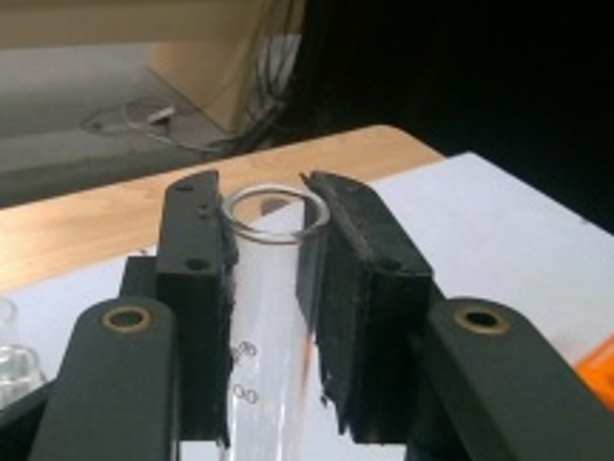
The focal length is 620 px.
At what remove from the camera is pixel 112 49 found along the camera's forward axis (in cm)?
238.0

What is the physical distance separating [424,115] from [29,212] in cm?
117.8

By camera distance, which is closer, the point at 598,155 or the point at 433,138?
the point at 598,155

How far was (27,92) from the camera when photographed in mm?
1933

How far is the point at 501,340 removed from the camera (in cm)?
7.5

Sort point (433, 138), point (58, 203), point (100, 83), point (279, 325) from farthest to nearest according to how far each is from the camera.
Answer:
point (100, 83), point (433, 138), point (58, 203), point (279, 325)

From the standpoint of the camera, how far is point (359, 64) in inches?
59.69

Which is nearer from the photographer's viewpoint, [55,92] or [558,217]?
[558,217]

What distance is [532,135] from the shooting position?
1293 mm

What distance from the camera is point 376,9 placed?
4.765 feet

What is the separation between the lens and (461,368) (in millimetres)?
69

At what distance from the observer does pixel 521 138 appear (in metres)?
1.314

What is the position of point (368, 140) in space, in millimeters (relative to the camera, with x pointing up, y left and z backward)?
(96, -62, -677)

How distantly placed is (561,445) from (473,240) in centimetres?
47.8

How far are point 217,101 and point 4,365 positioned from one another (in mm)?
1909

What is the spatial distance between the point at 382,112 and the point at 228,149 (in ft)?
1.783

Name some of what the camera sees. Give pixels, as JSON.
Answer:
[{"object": "clear glass test tube", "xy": [262, 345]}]

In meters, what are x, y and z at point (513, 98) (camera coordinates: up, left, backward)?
(0.266, -0.404, -1.314)
